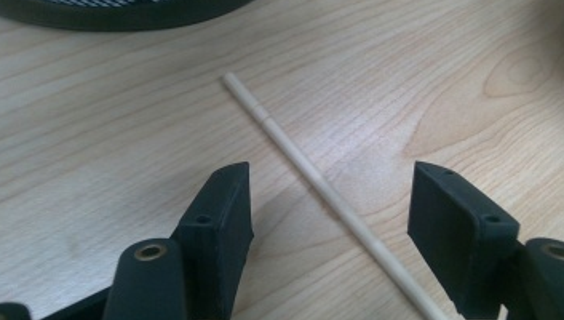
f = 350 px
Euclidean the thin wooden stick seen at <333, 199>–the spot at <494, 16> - 5.5 inches
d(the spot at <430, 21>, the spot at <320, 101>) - 3.1 inches
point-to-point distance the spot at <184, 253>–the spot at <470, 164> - 4.7 inches
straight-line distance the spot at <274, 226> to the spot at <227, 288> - 1.8 inches
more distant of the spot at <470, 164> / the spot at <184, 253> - the spot at <470, 164>
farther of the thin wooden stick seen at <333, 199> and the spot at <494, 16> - the spot at <494, 16>
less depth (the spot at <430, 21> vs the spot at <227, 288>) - the spot at <227, 288>
